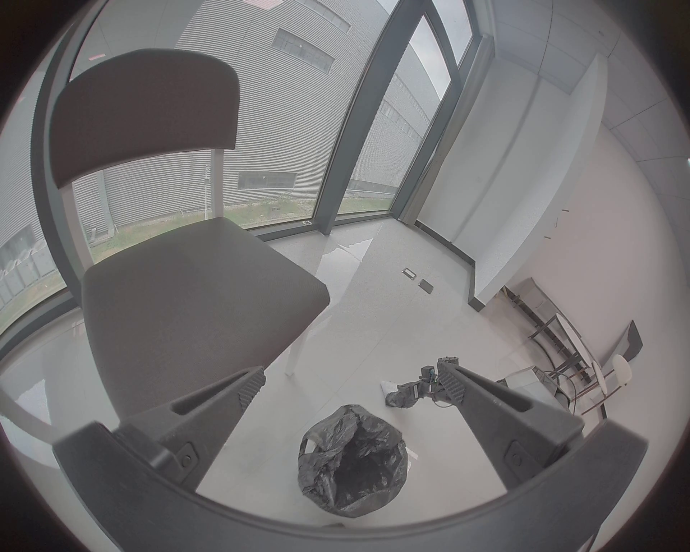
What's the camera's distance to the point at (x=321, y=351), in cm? 71.9 cm.
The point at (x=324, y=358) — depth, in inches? About 27.6 in from the camera.
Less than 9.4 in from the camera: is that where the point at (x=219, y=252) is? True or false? False
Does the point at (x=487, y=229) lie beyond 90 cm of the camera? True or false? True
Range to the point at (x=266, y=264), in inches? 13.3 in or so.
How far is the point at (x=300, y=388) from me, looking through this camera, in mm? Close to 579 mm.
